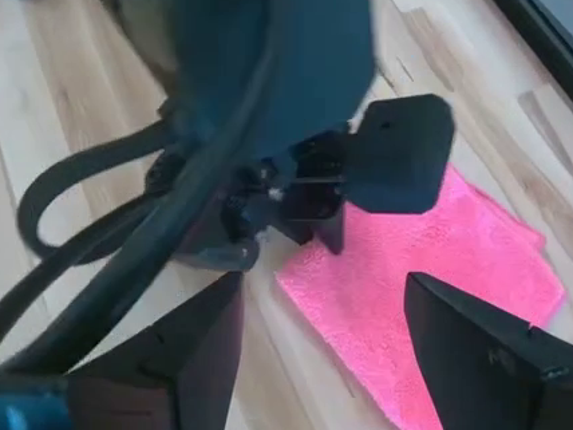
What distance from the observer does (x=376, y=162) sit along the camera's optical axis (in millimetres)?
200

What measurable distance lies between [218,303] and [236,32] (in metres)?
0.069

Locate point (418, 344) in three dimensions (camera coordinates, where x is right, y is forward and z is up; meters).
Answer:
(0.030, 0.098, -0.029)

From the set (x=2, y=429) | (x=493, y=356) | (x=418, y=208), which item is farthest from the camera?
(x=418, y=208)

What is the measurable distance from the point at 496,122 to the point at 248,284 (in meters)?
0.246

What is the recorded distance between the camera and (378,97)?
35.7 centimetres

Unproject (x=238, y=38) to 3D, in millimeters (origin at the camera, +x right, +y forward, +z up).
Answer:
(-12, 111, 45)

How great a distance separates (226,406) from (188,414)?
2.6 centimetres

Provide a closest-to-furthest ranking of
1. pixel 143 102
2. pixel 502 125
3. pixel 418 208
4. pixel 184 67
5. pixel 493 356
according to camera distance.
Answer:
pixel 493 356, pixel 184 67, pixel 418 208, pixel 143 102, pixel 502 125

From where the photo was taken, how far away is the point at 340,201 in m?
0.232

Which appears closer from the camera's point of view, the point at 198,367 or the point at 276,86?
the point at 198,367

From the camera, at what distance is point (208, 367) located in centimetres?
7.5

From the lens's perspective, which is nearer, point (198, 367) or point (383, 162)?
point (198, 367)

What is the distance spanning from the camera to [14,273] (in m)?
0.278

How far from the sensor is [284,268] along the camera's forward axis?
297 millimetres

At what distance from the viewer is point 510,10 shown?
15.81 inches

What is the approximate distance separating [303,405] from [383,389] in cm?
5.1

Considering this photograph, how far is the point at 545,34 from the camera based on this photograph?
0.382 m

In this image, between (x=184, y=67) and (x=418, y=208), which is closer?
(x=184, y=67)

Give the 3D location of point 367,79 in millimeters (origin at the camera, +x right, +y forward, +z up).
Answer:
(25, 134, 42)

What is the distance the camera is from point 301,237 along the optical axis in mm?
292

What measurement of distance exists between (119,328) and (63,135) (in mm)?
149

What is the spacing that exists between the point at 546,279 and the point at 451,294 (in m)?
0.274
